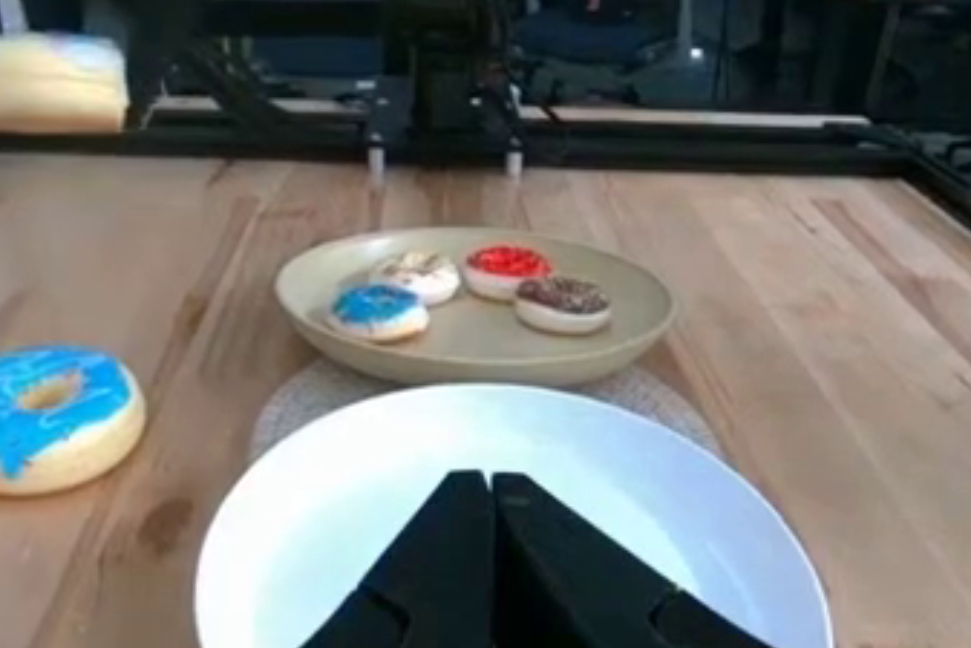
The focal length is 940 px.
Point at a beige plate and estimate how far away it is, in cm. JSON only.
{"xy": [491, 332], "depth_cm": 47.6}
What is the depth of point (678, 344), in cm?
48.8
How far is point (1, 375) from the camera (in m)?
0.39
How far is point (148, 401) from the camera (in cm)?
42.9
